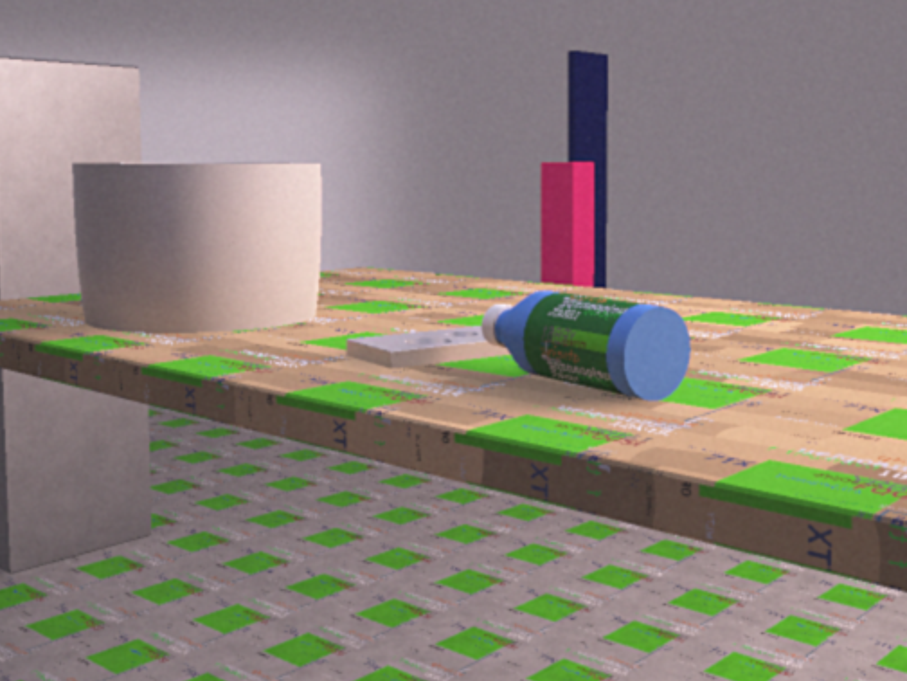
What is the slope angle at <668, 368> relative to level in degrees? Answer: 90°
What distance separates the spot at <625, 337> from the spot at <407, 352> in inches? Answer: 7.8 inches
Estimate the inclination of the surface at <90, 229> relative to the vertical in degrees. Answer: 1°
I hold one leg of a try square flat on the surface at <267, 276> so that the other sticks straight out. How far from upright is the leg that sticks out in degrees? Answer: 86°
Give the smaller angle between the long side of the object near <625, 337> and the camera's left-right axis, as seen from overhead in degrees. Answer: 54°
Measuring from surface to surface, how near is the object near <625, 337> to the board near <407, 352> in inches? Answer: 1.3 inches
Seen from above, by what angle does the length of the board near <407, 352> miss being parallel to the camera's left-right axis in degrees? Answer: 32°
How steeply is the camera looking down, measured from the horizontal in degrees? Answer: 9°
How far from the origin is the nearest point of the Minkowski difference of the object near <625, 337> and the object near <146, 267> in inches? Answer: 10.7 inches
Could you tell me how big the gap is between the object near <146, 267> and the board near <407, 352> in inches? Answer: 6.5 inches
